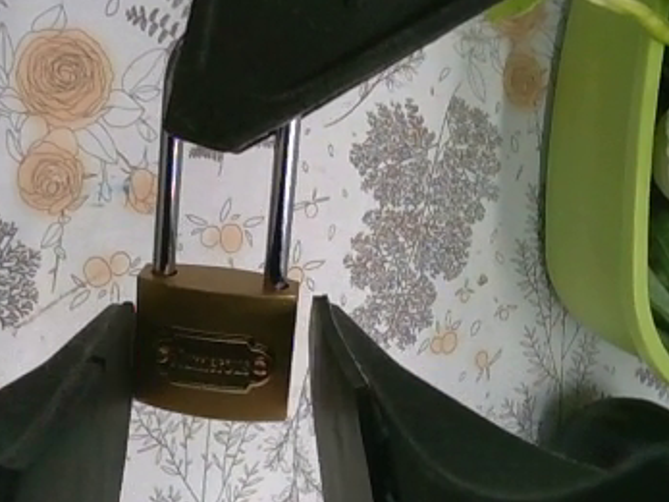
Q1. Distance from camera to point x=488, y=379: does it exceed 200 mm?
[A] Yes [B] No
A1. A

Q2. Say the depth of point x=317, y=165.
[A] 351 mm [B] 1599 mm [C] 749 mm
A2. A

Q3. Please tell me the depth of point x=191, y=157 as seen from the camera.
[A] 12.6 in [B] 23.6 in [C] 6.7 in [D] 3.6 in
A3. A

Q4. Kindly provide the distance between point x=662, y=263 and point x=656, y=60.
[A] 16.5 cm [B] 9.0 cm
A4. B

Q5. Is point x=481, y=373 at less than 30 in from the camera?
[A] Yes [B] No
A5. A

